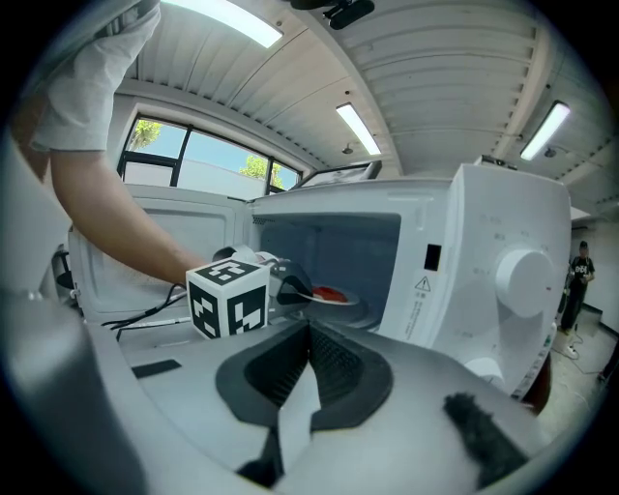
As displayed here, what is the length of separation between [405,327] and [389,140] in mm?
2780

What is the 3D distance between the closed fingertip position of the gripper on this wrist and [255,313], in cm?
6.1

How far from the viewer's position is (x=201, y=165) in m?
1.804

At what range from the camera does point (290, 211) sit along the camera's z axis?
213mm

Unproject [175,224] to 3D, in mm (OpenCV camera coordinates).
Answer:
(-236, -40, 198)

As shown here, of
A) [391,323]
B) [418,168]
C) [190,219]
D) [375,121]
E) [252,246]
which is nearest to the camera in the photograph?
[391,323]

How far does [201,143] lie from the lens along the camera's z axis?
5.572 ft

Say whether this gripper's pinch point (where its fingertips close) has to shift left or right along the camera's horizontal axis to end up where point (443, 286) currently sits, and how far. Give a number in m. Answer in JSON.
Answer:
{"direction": "right", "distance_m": 0.117}

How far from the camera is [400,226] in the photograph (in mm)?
122

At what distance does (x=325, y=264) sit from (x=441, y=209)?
0.369m

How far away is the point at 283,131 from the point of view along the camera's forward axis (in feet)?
7.210

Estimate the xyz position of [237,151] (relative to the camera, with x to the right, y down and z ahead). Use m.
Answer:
(-1.316, -1.730, 2.165)

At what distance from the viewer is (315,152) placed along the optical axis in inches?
112.67

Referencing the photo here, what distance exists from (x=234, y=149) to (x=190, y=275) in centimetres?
294.5

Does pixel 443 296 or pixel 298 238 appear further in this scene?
pixel 298 238

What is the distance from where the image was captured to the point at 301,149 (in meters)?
2.729

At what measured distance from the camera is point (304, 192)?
0.627 feet

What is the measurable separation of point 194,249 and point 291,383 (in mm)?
271

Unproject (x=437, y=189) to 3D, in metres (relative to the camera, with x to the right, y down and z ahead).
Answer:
(0.108, -0.050, 0.096)

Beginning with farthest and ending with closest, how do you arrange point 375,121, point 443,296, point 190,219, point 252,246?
point 375,121
point 252,246
point 190,219
point 443,296

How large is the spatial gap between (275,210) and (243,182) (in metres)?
2.696

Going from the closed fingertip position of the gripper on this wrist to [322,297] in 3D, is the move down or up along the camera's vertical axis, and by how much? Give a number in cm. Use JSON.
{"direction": "down", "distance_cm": 4.3}

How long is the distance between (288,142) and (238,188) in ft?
4.315

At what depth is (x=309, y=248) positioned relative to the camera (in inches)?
18.24

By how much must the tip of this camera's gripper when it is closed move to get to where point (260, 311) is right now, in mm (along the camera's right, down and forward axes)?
(-47, 15, 38)

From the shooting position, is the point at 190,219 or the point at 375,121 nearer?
the point at 190,219

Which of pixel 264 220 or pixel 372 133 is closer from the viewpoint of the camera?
pixel 264 220
